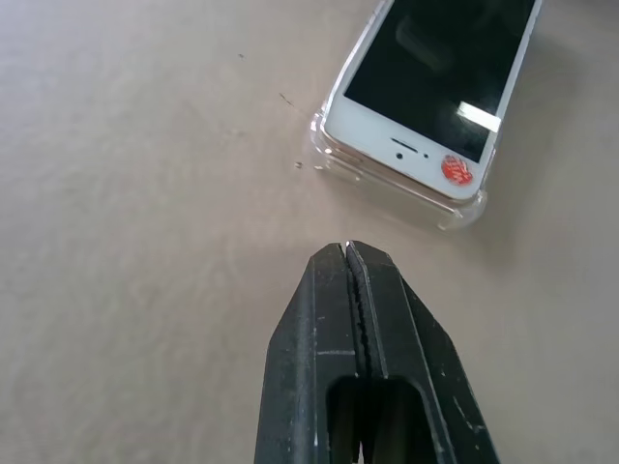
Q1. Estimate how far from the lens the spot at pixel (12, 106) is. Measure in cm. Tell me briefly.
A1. The depth of the spot at pixel (12, 106) is 11.2cm.

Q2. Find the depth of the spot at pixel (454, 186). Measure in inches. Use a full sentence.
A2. From where the picture was taken, the spot at pixel (454, 186) is about 4.7in away.

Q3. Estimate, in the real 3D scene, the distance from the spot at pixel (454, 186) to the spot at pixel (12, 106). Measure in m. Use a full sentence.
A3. Measured in 3D, the distance from the spot at pixel (454, 186) to the spot at pixel (12, 106) is 0.136m.

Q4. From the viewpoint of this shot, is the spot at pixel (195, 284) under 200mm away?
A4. yes

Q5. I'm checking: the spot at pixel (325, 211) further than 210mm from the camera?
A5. no

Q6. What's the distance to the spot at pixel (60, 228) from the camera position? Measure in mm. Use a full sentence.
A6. From where the picture was taken, the spot at pixel (60, 228) is about 102mm away.

